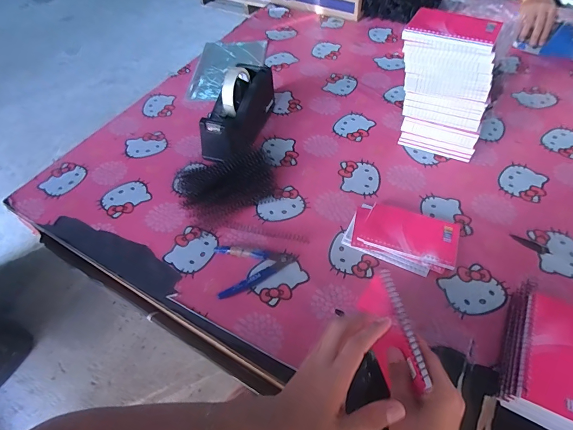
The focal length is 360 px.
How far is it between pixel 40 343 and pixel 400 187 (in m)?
1.521

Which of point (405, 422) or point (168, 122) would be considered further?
point (168, 122)

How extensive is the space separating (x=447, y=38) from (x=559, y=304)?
400mm

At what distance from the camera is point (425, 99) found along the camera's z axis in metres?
0.627

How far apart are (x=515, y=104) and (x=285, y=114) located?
49.2 cm

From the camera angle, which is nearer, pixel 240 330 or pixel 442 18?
pixel 240 330

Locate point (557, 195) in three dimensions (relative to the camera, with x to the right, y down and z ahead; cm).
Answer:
(45.8, -3.3, 60.3)

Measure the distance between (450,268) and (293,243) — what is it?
0.767ft

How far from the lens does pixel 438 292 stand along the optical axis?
0.505 m

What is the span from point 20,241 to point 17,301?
1.128ft

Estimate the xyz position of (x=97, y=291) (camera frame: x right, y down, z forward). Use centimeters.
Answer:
(-80.4, 32.3, 151.4)

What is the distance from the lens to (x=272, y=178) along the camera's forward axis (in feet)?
2.095

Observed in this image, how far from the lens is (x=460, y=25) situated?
56.7cm

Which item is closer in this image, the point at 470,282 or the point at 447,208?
the point at 470,282

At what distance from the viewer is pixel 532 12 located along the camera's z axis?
2.857 feet

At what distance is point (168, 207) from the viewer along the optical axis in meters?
0.626

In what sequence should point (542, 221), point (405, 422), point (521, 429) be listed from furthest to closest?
1. point (542, 221)
2. point (521, 429)
3. point (405, 422)

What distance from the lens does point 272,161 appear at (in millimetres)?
668

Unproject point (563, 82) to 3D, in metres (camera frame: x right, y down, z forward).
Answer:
(0.629, -0.301, 0.809)

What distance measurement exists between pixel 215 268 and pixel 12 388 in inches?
53.13

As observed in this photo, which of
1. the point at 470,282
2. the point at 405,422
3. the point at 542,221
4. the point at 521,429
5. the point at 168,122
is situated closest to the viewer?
the point at 405,422

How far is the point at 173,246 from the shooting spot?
573 mm

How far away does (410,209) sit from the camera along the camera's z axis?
598 mm
